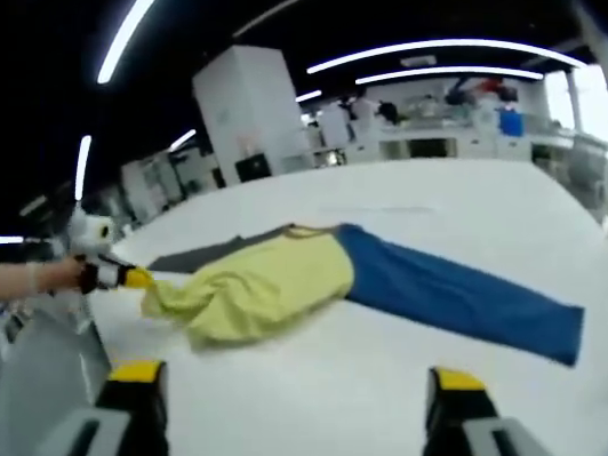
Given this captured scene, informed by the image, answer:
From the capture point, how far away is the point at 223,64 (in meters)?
2.576

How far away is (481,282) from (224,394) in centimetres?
32.9

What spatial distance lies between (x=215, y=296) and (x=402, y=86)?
21.733 feet

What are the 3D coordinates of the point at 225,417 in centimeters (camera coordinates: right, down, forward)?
(-7.3, 17.8, 16.6)

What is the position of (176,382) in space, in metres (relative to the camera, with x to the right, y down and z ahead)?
(-0.153, 0.182, 0.214)

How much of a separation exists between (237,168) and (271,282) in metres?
2.835

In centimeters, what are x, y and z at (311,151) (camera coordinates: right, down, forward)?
(9.3, -91.3, 275.4)

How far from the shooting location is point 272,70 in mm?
2948

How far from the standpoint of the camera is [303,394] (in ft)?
0.592

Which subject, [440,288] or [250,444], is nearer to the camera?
[250,444]

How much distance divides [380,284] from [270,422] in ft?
0.699

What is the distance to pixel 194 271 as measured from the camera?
19.68 inches

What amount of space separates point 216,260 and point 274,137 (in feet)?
9.109

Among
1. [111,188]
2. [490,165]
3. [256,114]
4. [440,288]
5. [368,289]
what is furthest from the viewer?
[111,188]

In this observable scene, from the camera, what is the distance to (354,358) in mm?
207

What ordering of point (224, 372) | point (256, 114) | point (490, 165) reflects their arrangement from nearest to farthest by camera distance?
point (224, 372) → point (490, 165) → point (256, 114)

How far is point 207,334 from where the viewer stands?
26.1cm

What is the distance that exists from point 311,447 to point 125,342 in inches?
14.67

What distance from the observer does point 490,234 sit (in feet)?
1.056

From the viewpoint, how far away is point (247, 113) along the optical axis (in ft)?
9.099

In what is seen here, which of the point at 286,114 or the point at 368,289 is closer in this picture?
the point at 368,289

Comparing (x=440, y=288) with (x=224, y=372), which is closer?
(x=224, y=372)

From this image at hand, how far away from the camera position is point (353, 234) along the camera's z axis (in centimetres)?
43.3
